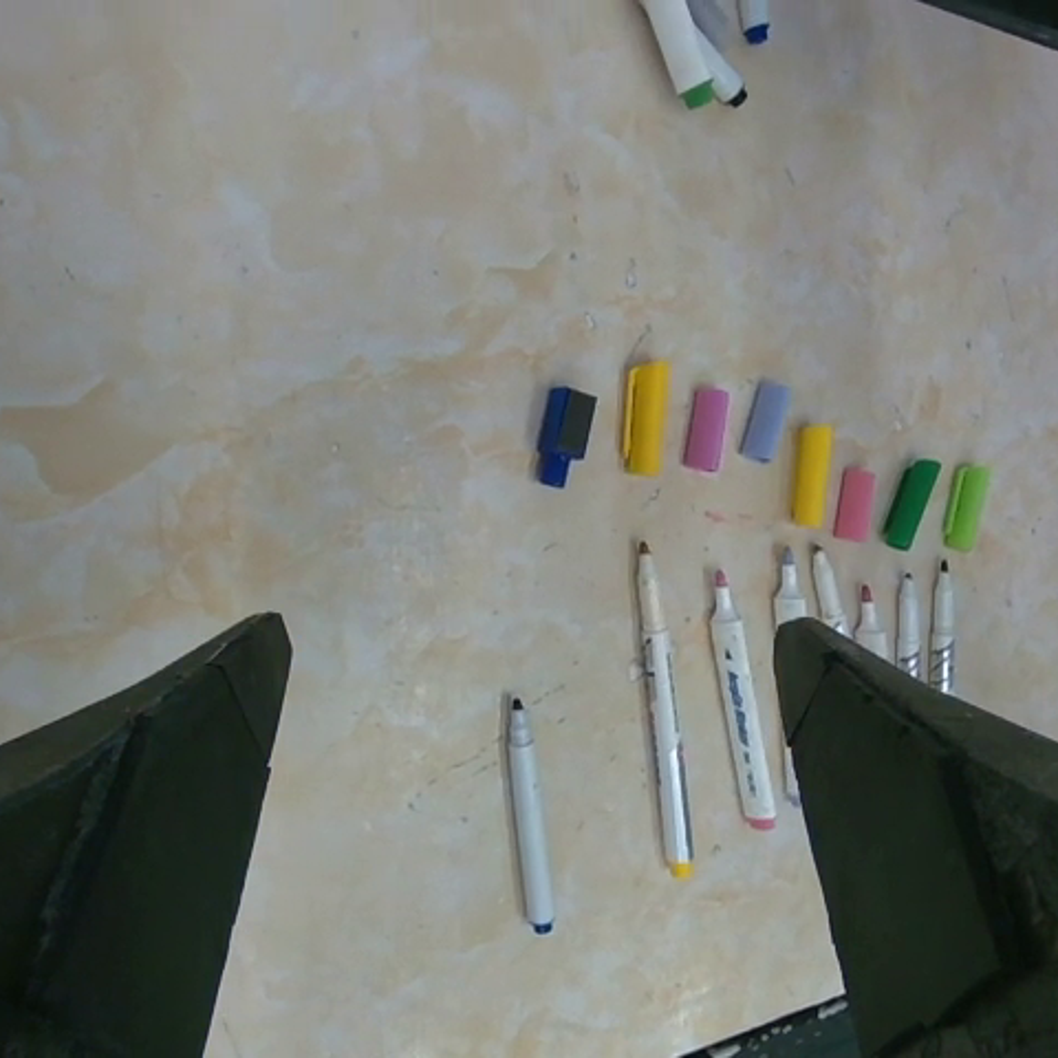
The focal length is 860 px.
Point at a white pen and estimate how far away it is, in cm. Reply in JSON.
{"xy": [677, 836], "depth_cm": 33.2}
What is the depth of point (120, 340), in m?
0.23
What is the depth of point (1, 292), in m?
0.22
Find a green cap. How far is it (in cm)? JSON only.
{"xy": [970, 479], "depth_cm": 40.3}
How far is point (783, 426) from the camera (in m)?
0.35
